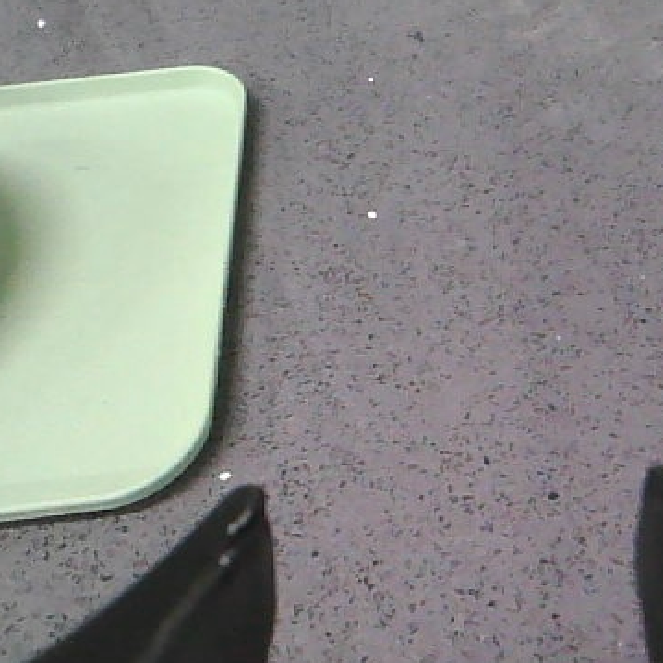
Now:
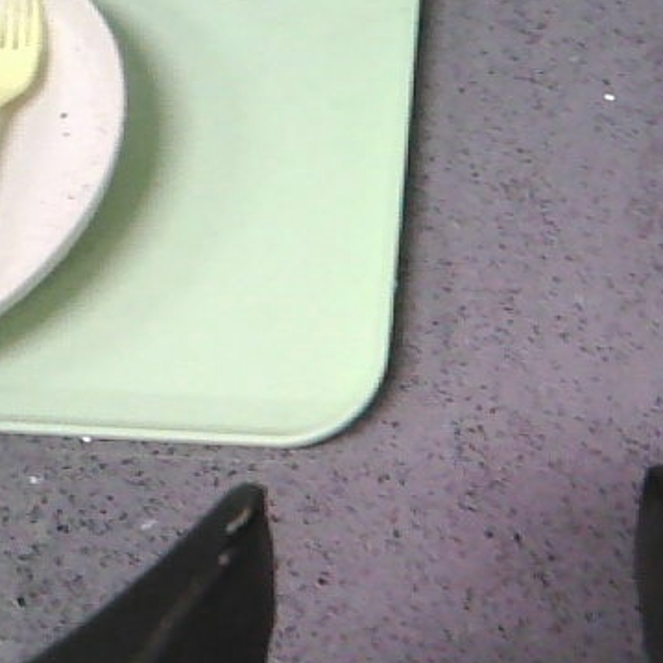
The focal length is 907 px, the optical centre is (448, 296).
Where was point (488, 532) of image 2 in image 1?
[314, 552]
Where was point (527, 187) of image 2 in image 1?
[342, 271]
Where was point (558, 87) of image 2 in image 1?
[366, 196]
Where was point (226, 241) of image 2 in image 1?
[68, 350]
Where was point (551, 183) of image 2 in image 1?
[363, 265]
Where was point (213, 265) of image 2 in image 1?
[55, 371]
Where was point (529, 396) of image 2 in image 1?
[349, 431]
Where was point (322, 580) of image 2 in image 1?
hidden
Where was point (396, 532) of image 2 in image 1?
hidden
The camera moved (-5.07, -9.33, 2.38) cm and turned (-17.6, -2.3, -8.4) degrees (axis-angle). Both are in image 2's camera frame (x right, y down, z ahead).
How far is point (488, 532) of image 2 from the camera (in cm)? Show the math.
Same point in image 1: (314, 552)
Lens distortion: small
Corrected for the turn = (314, 552) rotated by (17.6, 2.3, 8.4) degrees = (341, 249)
Parallax in y = 249 - 532 = -283 px
Pixels from centre = 249 - 296 = -47 px
Depth = (focal length * move down - pixels from centre * move ahead) / parallax = (907 * (-9.33) - (-47) * 2.38) / (-283) = (-8462.31 - (-111.86)) / (-283) = -8350.45 / (-283) = 29.5 cm
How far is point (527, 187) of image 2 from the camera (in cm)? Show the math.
Same point in image 1: (342, 271)
Lens distortion: small
Corrected for the turn = (342, 271) rotated by (17.6, 2.3, 8.4) degrees = (400, -32)
Parallax in y = -32 - 187 = -219 px
Pixels from centre = -32 - 296 = -328 px
Depth = (focal length * move down - pixels from centre * move ahead) / parallax = (907 * (-9.33) - (-328) * 2.38) / (-219) = (-8462.31 - (-780.64)) / (-219) = -7681.67 / (-219) = 35.1 cm
